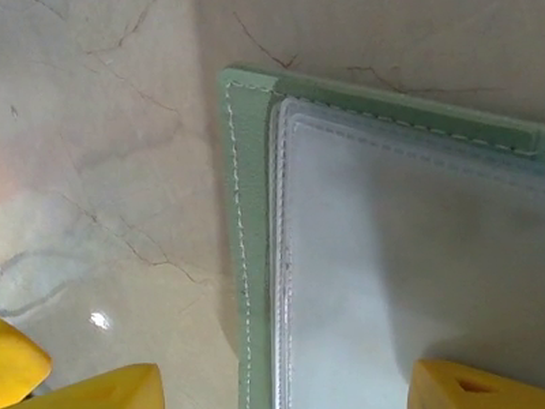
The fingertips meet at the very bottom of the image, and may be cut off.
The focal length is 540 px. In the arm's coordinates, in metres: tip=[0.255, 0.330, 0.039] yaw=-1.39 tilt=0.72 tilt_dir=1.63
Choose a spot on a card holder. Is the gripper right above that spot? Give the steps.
Card holder: pixel (459, 271)
Spot straight below the gripper: (342, 342)
Gap right in the picture: about 0.022 m
Gap up in the picture: about 0.024 m
Picture right, in the arm's axes = (cos(yaw), sin(yaw)) = (cos(-1.39), sin(-1.39)) = (0.180, -0.984)
Picture up, in the arm's axes = (-sin(yaw), cos(yaw)) = (0.984, 0.180)
Move = gap right * picture right + gap up * picture up = 0.022 * (0.180, -0.984) + 0.024 * (0.984, 0.180) = (0.028, -0.017) m
New position = tip + move = (0.255, 0.330) + (0.028, -0.017) = (0.283, 0.313) m
Distance to move = sqrt(0.028^2 + (-0.017)^2) = 0.033 m
Lined up (within 0.02 m)? 0.033 >= 0.02, so no
